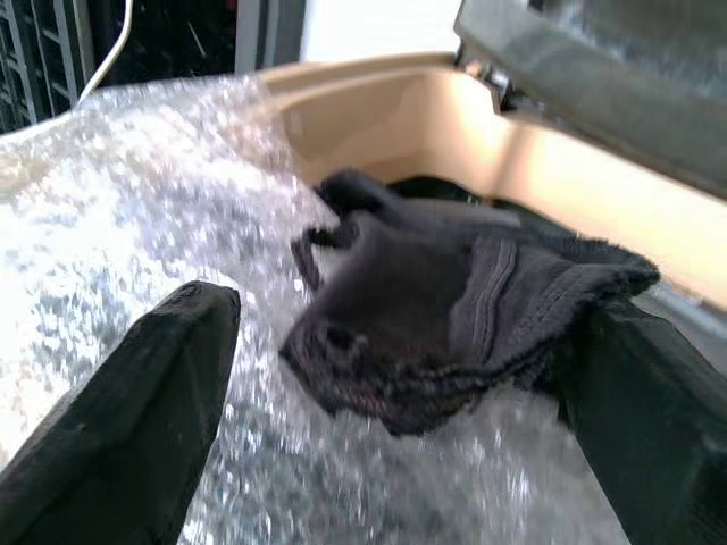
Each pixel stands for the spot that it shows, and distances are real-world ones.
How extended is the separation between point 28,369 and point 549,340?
0.126 metres

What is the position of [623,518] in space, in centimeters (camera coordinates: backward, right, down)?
(-7.5, 4.2, 4.1)

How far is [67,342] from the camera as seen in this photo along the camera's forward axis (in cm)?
12.3

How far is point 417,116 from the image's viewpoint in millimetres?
414

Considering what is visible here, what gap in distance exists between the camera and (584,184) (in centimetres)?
38.8

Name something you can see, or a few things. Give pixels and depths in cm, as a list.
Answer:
- dark cloth (453, 307): 10.5 cm

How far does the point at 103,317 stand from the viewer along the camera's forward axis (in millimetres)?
125

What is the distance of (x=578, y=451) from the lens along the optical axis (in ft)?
0.293

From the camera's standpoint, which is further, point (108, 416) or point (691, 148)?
point (691, 148)

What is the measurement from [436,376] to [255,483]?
53 mm

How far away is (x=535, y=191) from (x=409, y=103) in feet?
0.454

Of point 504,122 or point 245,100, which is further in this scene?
point 504,122

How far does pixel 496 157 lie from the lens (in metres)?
0.422

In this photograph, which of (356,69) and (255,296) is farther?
(356,69)

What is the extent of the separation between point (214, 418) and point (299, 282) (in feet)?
0.163

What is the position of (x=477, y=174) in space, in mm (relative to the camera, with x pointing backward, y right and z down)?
(-437, 108, -87)

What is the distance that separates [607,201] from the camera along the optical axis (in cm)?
38.1

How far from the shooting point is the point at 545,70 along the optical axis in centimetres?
36.9
